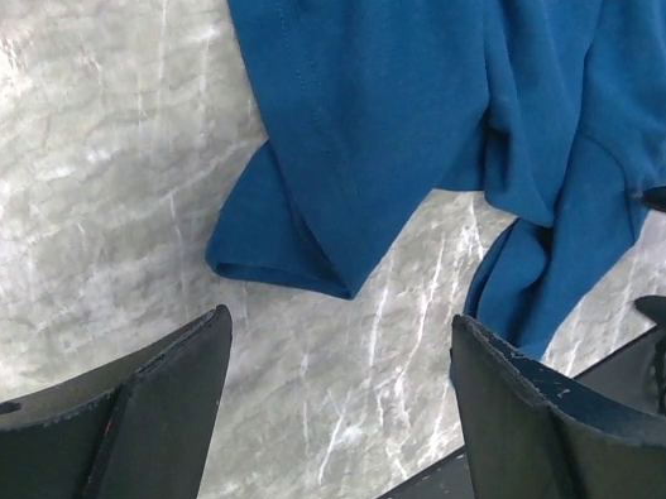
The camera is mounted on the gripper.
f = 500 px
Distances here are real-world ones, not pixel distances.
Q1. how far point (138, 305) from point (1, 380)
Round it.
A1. 5 centimetres

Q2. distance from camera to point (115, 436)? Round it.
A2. 8 centimetres

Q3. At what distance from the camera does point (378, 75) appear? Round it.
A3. 20 centimetres

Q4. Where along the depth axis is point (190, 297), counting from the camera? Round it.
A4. 20 centimetres

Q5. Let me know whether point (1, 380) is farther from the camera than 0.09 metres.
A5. Yep

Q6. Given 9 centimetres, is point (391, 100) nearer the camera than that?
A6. Nope

